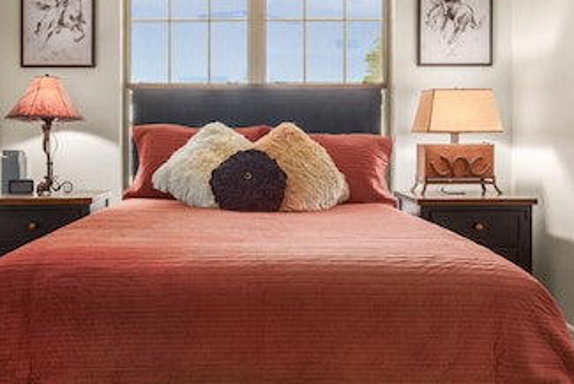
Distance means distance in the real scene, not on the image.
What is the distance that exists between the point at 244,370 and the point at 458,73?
281 centimetres

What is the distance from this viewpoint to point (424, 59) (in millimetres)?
3643

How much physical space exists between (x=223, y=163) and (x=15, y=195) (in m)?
1.25

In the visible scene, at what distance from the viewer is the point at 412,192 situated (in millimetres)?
3456

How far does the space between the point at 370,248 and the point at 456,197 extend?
164 cm

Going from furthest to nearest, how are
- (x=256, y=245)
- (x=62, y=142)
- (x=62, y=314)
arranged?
(x=62, y=142)
(x=256, y=245)
(x=62, y=314)

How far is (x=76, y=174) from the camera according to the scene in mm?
3580

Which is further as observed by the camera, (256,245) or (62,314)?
(256,245)

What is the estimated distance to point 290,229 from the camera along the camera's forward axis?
6.60 ft

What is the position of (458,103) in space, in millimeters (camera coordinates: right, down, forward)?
(904, -475, 3206)

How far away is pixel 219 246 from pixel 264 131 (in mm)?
1617

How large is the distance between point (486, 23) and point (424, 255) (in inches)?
100

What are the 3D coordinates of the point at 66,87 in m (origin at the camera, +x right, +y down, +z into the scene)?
(-1.36, -0.64, 3.56)

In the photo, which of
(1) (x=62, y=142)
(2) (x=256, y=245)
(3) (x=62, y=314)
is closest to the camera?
(3) (x=62, y=314)

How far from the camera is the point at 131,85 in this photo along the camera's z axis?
3624 millimetres

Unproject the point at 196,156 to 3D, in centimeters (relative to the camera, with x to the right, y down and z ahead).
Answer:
(-43, -17, 280)

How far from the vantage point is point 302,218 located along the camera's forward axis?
91.4 inches

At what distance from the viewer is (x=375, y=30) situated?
146 inches

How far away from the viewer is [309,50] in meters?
3.68

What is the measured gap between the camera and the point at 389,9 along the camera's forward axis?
3.68 metres

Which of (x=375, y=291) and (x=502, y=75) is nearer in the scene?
(x=375, y=291)

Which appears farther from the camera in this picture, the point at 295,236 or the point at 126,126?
the point at 126,126

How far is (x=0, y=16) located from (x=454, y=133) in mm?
2775
